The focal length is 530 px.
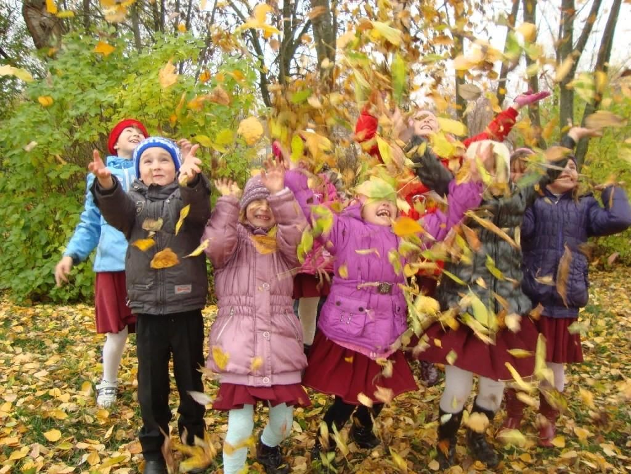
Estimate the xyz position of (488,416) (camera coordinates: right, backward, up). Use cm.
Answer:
(88, -272, -92)

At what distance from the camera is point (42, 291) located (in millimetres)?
6473

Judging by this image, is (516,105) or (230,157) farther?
(230,157)

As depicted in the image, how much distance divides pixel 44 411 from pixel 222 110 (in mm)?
3399

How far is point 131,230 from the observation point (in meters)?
2.54

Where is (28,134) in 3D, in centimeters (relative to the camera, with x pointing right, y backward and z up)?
(-319, -594, 114)

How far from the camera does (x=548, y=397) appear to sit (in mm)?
2557

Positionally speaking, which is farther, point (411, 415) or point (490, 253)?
point (411, 415)

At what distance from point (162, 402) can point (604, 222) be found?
255 cm

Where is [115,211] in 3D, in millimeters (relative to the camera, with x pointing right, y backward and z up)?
(-893, -2381, 114)

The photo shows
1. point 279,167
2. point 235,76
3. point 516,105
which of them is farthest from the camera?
point 235,76

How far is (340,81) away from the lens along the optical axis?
3.18 metres

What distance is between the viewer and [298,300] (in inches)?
149

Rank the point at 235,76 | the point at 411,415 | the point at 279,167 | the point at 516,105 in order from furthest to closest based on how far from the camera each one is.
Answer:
the point at 235,76, the point at 411,415, the point at 516,105, the point at 279,167

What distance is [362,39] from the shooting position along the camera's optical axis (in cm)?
285

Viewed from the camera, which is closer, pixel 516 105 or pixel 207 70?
pixel 516 105

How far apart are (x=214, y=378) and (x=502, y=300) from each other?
1.39 meters

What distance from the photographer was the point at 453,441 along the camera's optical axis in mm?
2771

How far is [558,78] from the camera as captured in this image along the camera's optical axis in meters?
2.48

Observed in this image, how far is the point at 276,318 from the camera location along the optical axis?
8.07 ft

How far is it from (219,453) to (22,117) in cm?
470

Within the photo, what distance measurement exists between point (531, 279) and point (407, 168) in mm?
1097

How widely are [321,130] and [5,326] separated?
433 cm
